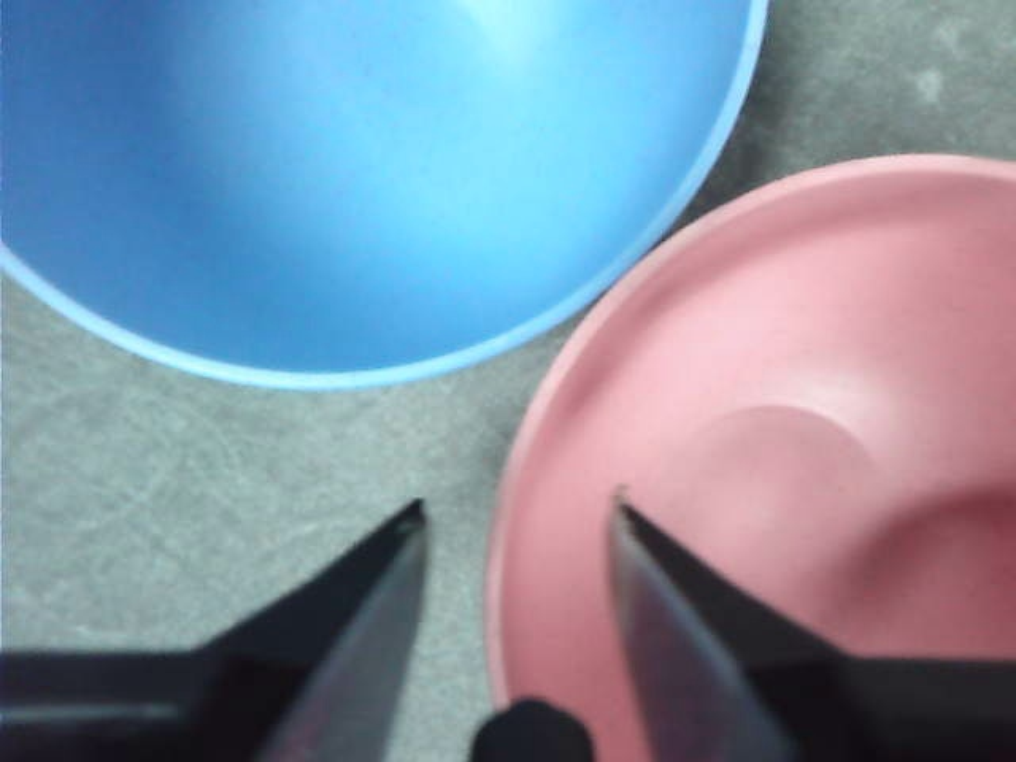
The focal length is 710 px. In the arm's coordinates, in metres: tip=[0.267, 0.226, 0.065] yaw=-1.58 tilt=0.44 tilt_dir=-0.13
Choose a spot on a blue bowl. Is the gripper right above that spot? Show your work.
Blue bowl: pixel (297, 194)
Where the gripper would land: (520, 516)
Error right in the picture ≈ -0.052 m
Error up in the picture ≈ 0.071 m
Picture right, in the arm's axes = (cos(yaw), sin(yaw)) = (cos(-1.58), sin(-1.58)) = (-0.009, -1.000)
Picture up, in the arm's axes = (-sin(yaw), cos(yaw)) = (1.000, -0.009)
Move = error right · picture right + error up · picture up = -0.052 · (-0.009, -1.000) + 0.071 · (1.000, -0.009) = (0.071, 0.051) m
New position = tip + move = (0.267, 0.226) + (0.071, 0.051) = (0.338, 0.277) m
Distance to move = √(0.071² + 0.051²) = 0.087 m
Lined up (within 0.02 m)? 0.087 ≥ 0.02, so no
